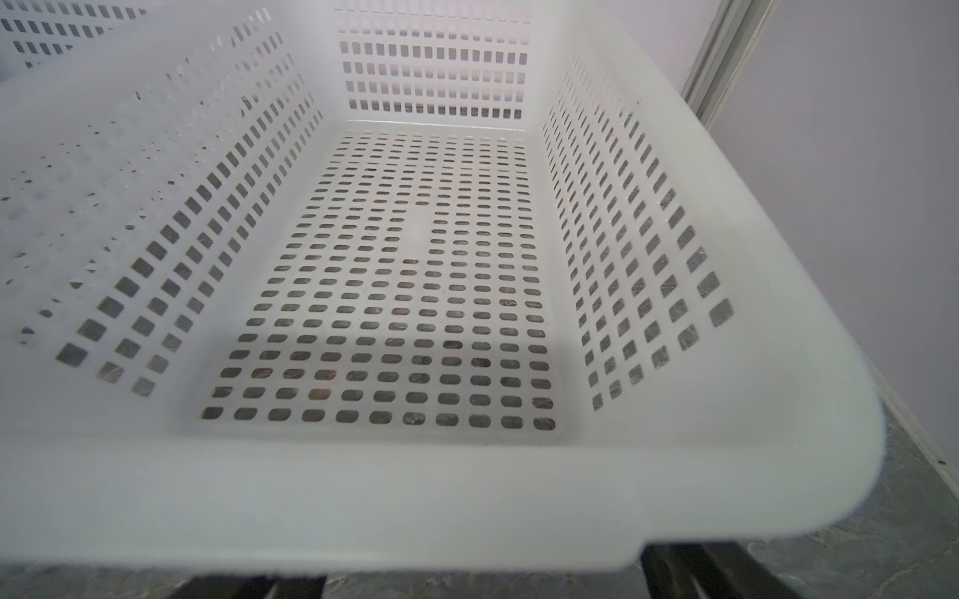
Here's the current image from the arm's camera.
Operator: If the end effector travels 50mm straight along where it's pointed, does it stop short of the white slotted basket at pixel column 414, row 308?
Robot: yes
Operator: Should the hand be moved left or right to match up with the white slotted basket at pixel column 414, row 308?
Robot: left
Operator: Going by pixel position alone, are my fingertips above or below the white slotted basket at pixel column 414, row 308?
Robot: below
